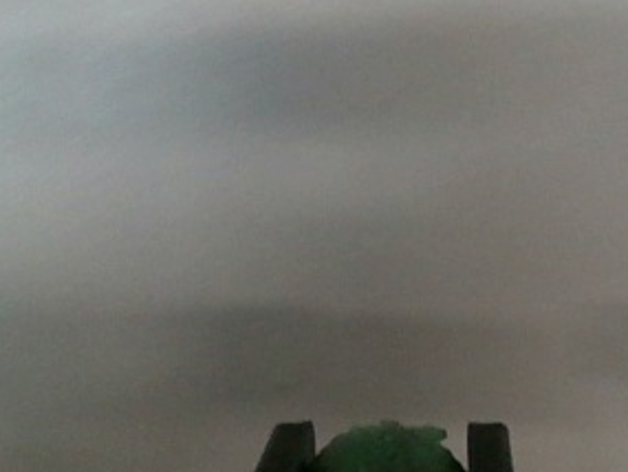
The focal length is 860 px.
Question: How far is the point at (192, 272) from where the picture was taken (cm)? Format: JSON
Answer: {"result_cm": 26.1}

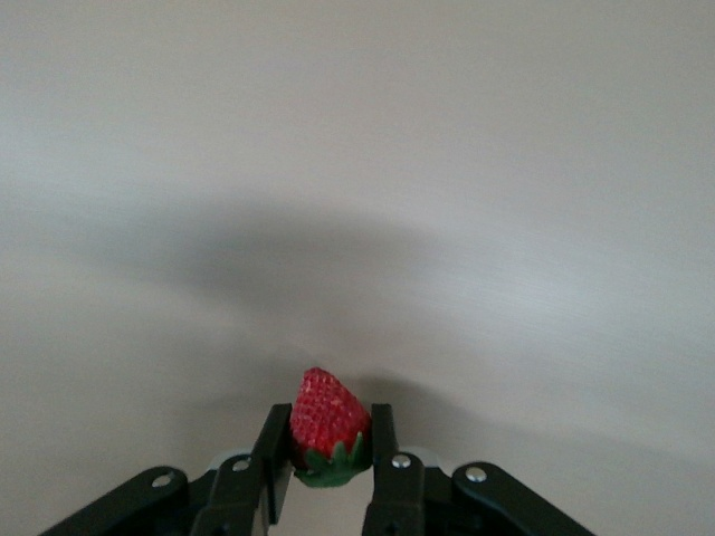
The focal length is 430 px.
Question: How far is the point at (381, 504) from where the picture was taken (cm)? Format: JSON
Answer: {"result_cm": 9.3}

